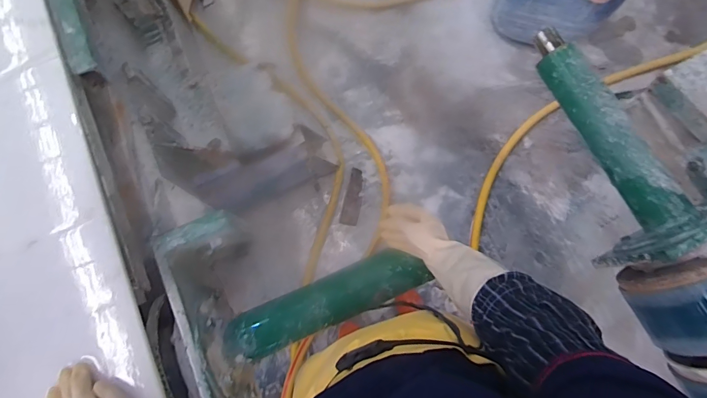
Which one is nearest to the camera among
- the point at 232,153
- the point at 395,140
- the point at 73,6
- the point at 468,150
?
the point at 73,6

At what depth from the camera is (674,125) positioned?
111.6 cm

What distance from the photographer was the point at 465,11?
4.713ft

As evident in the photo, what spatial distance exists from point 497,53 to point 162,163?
3.951 ft

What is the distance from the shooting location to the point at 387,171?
4.567 ft

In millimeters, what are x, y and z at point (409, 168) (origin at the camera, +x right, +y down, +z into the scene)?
(198, -108, 1404)

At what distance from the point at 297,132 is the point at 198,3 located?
0.869m

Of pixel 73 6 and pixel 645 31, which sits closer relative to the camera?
pixel 73 6

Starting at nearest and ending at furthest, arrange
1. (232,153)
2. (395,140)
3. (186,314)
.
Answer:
(186,314), (232,153), (395,140)

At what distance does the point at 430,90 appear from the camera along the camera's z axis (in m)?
1.457

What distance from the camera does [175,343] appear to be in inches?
24.73

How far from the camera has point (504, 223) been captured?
1.292 m

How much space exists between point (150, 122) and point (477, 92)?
922 millimetres

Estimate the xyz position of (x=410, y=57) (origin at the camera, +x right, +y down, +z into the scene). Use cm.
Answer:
(20.8, -52.0, 145.0)

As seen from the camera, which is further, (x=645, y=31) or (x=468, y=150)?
(x=645, y=31)

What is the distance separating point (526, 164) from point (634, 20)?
29.68 inches

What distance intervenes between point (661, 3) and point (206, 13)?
176.3cm

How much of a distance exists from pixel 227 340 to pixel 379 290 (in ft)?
0.891

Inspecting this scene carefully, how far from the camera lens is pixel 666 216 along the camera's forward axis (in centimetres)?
72.0

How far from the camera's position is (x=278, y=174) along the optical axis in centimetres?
117.4

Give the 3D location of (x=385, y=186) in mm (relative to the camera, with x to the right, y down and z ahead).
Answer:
(116, -46, 1413)

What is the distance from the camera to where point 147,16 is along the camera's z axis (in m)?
1.058

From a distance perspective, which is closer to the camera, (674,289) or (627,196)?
(674,289)
